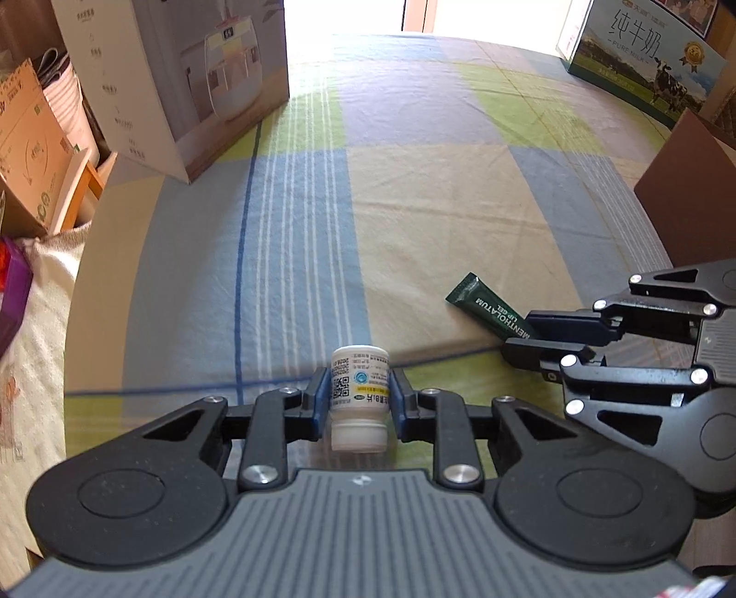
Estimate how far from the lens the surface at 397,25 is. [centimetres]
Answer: It's 110.4 cm away.
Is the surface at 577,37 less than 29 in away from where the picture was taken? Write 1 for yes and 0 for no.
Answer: 1
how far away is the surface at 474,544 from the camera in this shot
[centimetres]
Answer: Looks like 4.3 cm.
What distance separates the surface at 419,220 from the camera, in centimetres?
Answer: 20.7 cm, roughly.
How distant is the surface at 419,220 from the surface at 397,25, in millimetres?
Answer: Around 1399 mm, point to point.
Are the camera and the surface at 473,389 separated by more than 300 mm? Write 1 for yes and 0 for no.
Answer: 0
